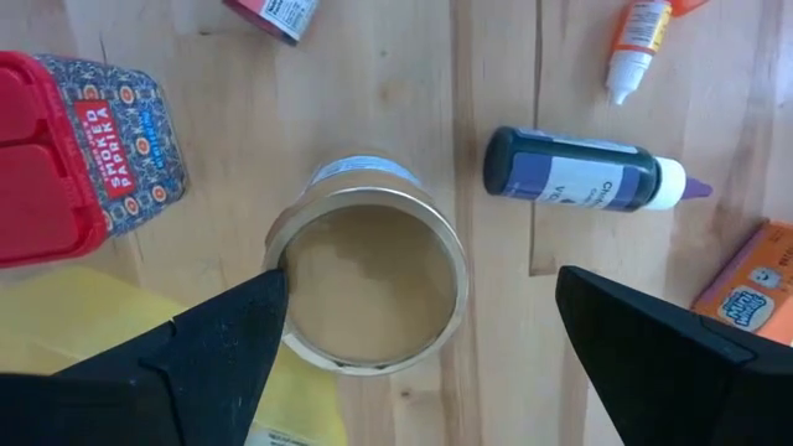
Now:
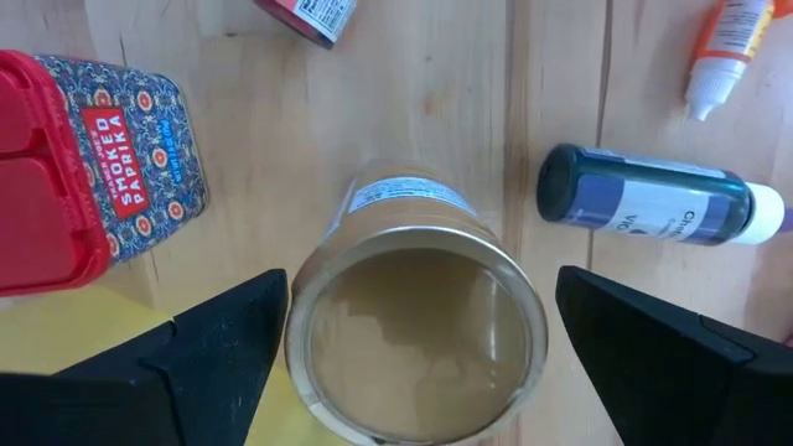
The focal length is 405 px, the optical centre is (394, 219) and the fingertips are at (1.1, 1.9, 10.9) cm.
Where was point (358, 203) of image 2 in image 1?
[320, 177]
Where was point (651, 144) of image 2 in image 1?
[581, 126]
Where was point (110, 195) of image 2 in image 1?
[102, 178]
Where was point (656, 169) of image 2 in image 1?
[579, 146]
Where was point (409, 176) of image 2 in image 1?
[365, 155]
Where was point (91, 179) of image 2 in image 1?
[86, 163]
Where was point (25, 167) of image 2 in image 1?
[29, 153]
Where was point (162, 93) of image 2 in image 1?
[142, 87]
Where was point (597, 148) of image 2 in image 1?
[533, 130]
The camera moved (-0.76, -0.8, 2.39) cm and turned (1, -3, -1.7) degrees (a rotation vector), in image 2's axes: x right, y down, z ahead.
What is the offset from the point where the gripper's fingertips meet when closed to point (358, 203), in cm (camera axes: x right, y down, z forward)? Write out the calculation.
In image 1: (320, 177)
Lens distortion: small
Without the rotation = (320, 177) rotated by (-1, 3, 1.7) degrees = (343, 183)
Shift in y = 183 - 203 = -20 px
Pixels from centre = 183 - 219 = -36 px
Depth = (focal length * move down - pixels from centre * move ahead) / shift = (405 * (-0.8) - (-36) * 2.39) / (-20) = (-324 - (-86.04)) / (-20) = -237.96 / (-20) = 11.9 cm
Right of the camera = (x - centre x) * depth / focal length = (358 - 394) * 11.9 / 405 = -1.1 cm
Down from the camera = (y - centre y) * depth / focal length = (203 - 219) * 11.9 / 405 = -0.5 cm
From the fingertips = (right, down, depth) - fingertips = (-1.1, -0.5, 11.9) - (1.1, 1.9, 10.9) = (-2.2, -2.4, 1.0) cm
Would the fingertips close on that exact spot? no
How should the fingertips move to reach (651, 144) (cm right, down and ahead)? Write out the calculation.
In image 1: (581, 126)
Lens distortion: small
Without the rotation = (581, 126) rotated by (-1, 3, 1.7) degrees = (609, 137)
Shift in x = 609 - 651 = -42 px
Pixels from centre = 609 - 394 = 215 px
Depth = (focal length * move right - pixels from centre * move ahead) / shift = (405 * (-0.76) - 215 * 2.39) / (-42) = (-307.8 - 513.85) / (-42) = -821.65 / (-42) = 19.6 cm
Right of the camera: about 12.6 cm
Down from the camera: about -3.7 cm
From the fingertips = (right, down, depth) - fingertips = (12.6, -3.7, 19.6) - (1.1, 1.9, 10.9) = (11.5, -5.6, 8.7) cm
Would the fingertips close on that exact spot? no
